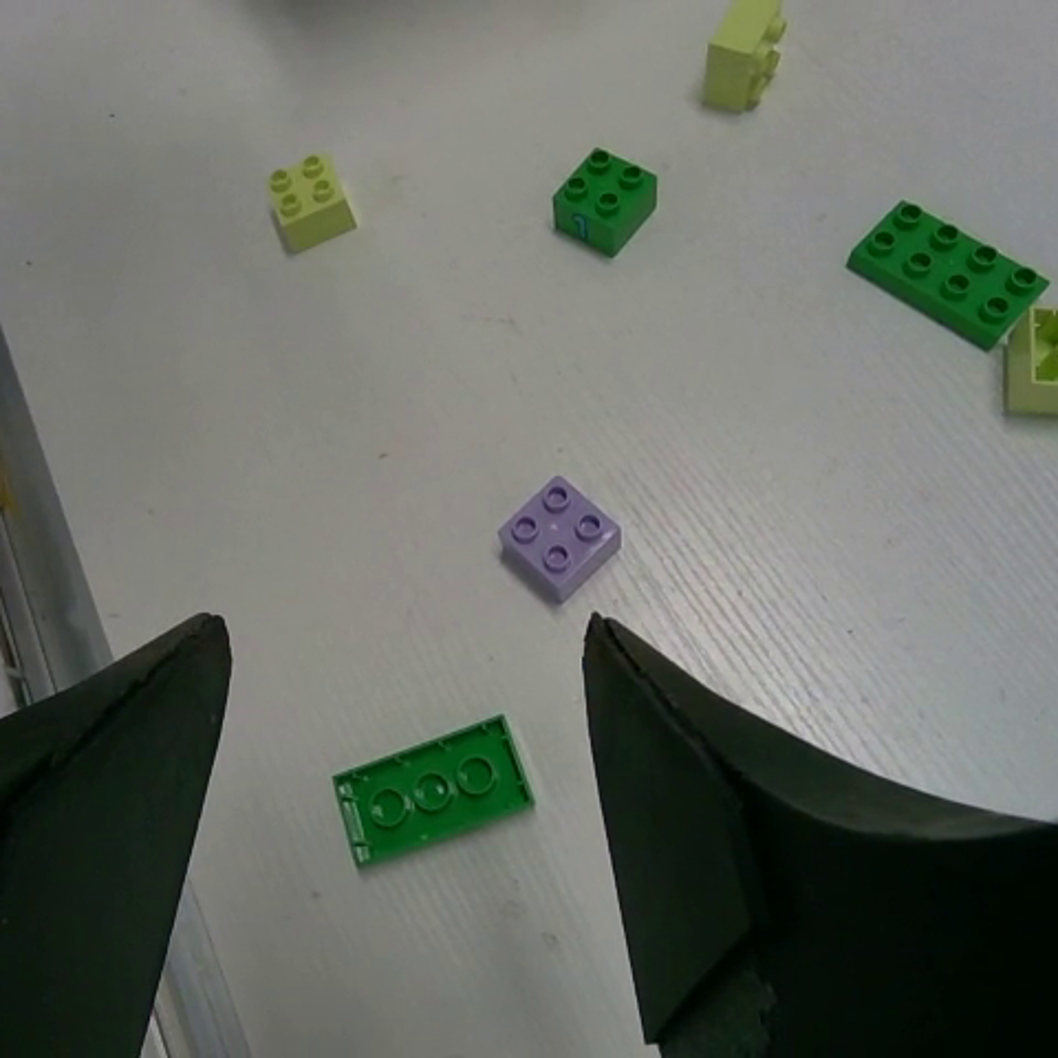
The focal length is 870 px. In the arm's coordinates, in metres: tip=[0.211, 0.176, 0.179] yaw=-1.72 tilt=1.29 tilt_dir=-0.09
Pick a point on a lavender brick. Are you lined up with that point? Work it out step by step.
Lavender brick: at (560, 538)
Going straight down, the gripper lands at: (502, 771)
Error right in the image ≈ 0.023 m
Error up in the image ≈ 0.078 m
Image right, in the arm's axes = (cos(yaw), sin(yaw)) = (cos(-1.72), sin(-1.72)) = (-0.149, -0.989)
Image up, in the arm's axes = (-sin(yaw), cos(yaw)) = (0.989, -0.149)
Move = error right × image right + error up × image up = 0.023 × (-0.149, -0.989) + 0.078 × (0.989, -0.149) = (0.074, -0.034) m
Target = tip + move = (0.211, 0.176) + (0.074, -0.034) = (0.285, 0.142) m
Length of the move = √(0.074² + (-0.034)²) = 0.081 m
Lined up (within 0.02 m)? 0.081 ≥ 0.02, so no
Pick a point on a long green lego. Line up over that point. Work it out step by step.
Long green lego: at (404, 803)
Going straight down, the gripper lands at: (502, 771)
Error right in the image ≈ -0.034 m
Error up in the image ≈ -0.011 m
Image right, in the arm's axes = (cos(yaw), sin(yaw)) = (cos(-1.72), sin(-1.72)) = (-0.149, -0.989)
Image up, in the arm's axes = (-sin(yaw), cos(yaw)) = (0.989, -0.149)
Move = error right × image right + error up × image up = -0.034 × (-0.149, -0.989) + (-0.011) × (0.989, -0.149) = (-0.006, 0.035) m
Target = tip + move = (0.211, 0.176) + (-0.006, 0.035) = (0.205, 0.211) m
Length of the move = √((-0.006)² + 0.035²) = 0.036 m
Lined up before moving (within 0.02 m)? 0.036 ≥ 0.02, so no
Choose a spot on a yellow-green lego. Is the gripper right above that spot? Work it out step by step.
Yellow-green lego: at (311, 208)
Going straight down, the gripper lands at: (502, 771)
Error right in the image ≈ -0.080 m
Error up in the image ≈ 0.244 m
Image right, in the arm's axes = (cos(yaw), sin(yaw)) = (cos(-1.72), sin(-1.72)) = (-0.149, -0.989)
Image up, in the arm's axes = (-sin(yaw), cos(yaw)) = (0.989, -0.149)
Move = error right × image right + error up × image up = -0.080 × (-0.149, -0.989) + 0.244 × (0.989, -0.149) = (0.253, 0.043) m
Target = tip + move = (0.211, 0.176) + (0.253, 0.043) = (0.464, 0.219) m
Length of the move = √(0.253² + 0.043²) = 0.257 m
Lined up (within 0.02 m)? 0.257 ≥ 0.02, so no
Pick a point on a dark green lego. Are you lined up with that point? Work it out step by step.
Dark green lego: at (605, 199)
Going straight down, the gripper lands at: (502, 771)
Error right in the image ≈ 0.048 m
Error up in the image ≈ 0.227 m
Image right, in the arm's axes = (cos(yaw), sin(yaw)) = (cos(-1.72), sin(-1.72)) = (-0.149, -0.989)
Image up, in the arm's axes = (-sin(yaw), cos(yaw)) = (0.989, -0.149)
Move = error right × image right + error up × image up = 0.048 × (-0.149, -0.989) + 0.227 × (0.989, -0.149) = (0.217, -0.081) m
Target = tip + move = (0.211, 0.176) + (0.217, -0.081) = (0.428, 0.095) m
Length of the move = √(0.217² + (-0.081)²) = 0.232 m
Lined up (within 0.02 m)? 0.232 ≥ 0.02, so no
